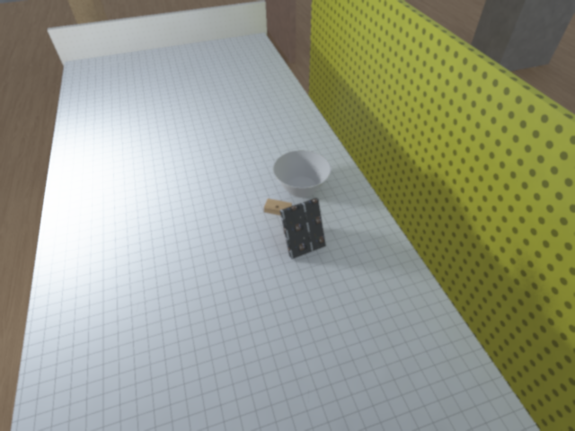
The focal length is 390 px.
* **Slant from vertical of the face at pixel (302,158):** 26°
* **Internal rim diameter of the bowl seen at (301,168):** 0.151m
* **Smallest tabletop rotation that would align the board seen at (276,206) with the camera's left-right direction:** 15°
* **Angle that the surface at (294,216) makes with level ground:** 66°
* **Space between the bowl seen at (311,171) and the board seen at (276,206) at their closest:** 0.028m
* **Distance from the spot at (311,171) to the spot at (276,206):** 0.165m
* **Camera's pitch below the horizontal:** 47°
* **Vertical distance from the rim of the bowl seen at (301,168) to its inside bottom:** 0.067m
